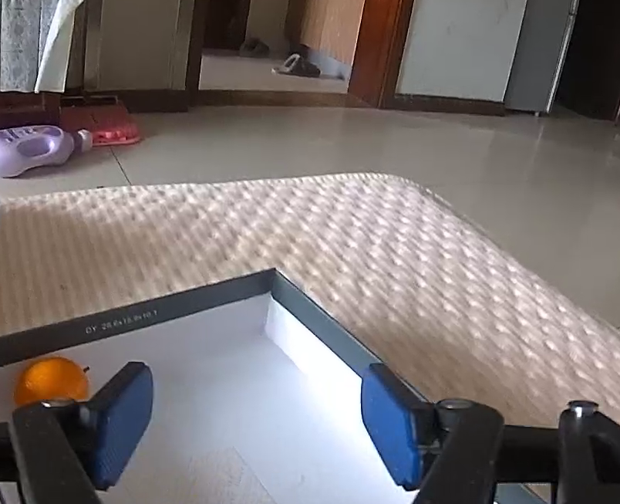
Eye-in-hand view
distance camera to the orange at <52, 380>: 227 mm.
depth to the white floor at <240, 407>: 274 mm.
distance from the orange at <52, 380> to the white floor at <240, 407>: 92 mm.
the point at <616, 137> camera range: 3421 mm.
